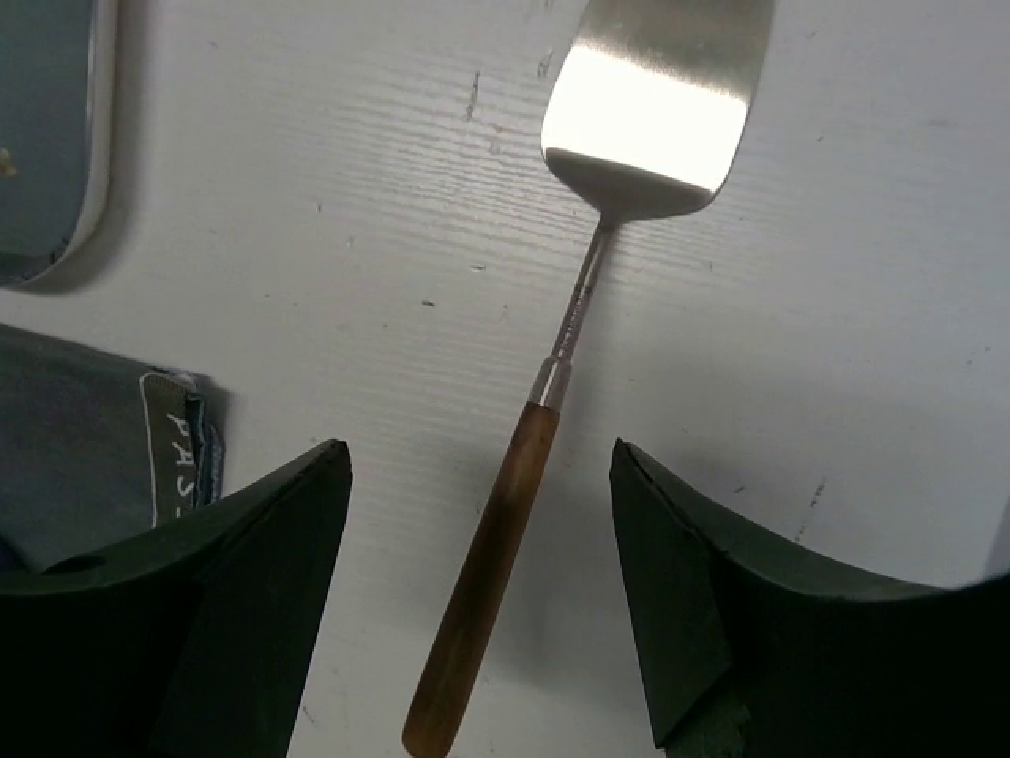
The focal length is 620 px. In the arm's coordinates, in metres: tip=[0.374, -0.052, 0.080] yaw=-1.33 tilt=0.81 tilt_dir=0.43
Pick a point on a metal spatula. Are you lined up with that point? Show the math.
Metal spatula: pixel (657, 79)
Spot straight below the gripper: (501, 437)
Error right in the image ≈ 0.042 m
Error up in the image ≈ 0.107 m
Image right, in the arm's axes = (cos(yaw), sin(yaw)) = (cos(-1.33), sin(-1.33)) = (0.238, -0.971)
Image up, in the arm's axes = (-sin(yaw), cos(yaw)) = (0.971, 0.238)
Move = error right × image right + error up × image up = 0.042 × (0.238, -0.971) + 0.107 × (0.971, 0.238) = (0.114, -0.015) m
Goal = tip + move = (0.374, -0.052) + (0.114, -0.015) = (0.488, -0.067) m
Distance to move = √(0.114² + (-0.015)²) = 0.115 m
Lined up (within 0.02 m)? 0.115 ≥ 0.02, so no
